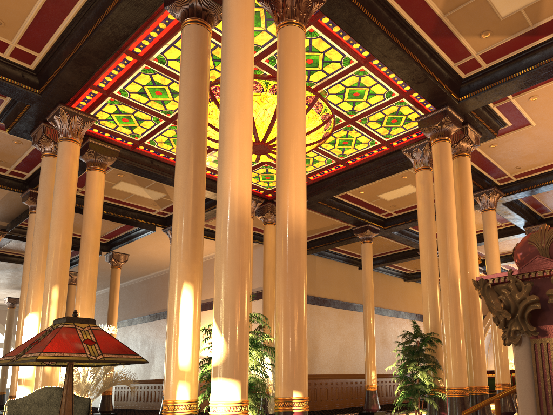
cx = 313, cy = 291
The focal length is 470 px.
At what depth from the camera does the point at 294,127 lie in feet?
17.9

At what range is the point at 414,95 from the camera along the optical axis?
862 centimetres

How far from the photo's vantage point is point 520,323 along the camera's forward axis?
162 centimetres

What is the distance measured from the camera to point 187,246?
5.13 metres

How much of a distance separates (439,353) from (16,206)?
41.6 feet

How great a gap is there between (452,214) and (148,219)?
9.63 meters

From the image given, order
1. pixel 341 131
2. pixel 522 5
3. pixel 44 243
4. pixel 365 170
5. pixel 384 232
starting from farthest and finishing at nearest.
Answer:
1. pixel 384 232
2. pixel 365 170
3. pixel 341 131
4. pixel 44 243
5. pixel 522 5

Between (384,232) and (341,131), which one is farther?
(384,232)

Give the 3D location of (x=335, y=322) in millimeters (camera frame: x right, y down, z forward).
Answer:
(920, 1267, 19124)

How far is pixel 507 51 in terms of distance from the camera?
752 cm

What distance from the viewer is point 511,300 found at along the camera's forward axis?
1.62m

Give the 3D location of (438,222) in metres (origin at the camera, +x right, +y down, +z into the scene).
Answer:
(2.22, -1.22, 8.39)

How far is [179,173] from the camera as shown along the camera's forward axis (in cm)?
531

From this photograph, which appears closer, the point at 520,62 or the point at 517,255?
the point at 517,255

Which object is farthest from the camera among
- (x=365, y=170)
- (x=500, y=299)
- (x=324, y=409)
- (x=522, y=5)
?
(x=324, y=409)

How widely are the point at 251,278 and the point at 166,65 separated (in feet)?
18.5

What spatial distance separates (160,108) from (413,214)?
8.42m

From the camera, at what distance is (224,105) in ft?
15.9

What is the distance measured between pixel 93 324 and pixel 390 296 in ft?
70.5

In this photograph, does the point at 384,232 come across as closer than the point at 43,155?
No

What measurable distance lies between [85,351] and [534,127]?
10.7 meters

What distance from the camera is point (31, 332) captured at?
26.8 feet

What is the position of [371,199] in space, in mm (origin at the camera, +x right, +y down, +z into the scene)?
(1636, -2647, 13586)
